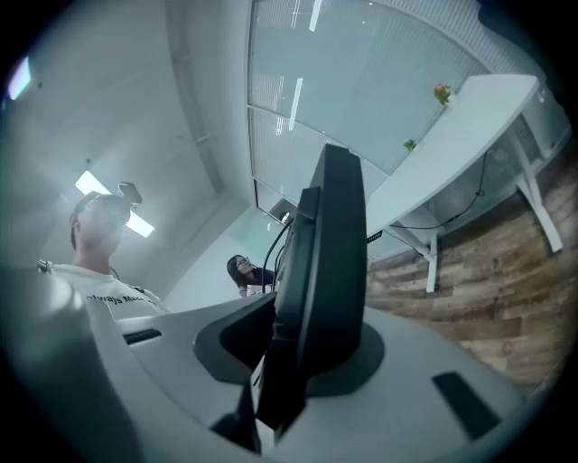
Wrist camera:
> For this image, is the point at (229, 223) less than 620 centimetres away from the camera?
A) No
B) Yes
B)
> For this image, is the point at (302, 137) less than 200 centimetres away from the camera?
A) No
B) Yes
B)
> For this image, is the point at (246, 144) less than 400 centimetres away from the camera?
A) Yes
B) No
A)
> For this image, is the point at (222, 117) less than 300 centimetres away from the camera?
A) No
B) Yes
B)
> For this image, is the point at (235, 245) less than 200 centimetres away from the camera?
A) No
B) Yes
A)
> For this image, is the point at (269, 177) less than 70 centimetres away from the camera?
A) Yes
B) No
B)
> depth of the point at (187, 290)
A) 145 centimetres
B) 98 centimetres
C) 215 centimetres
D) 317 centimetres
C)
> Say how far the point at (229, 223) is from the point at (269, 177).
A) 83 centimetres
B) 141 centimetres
B)
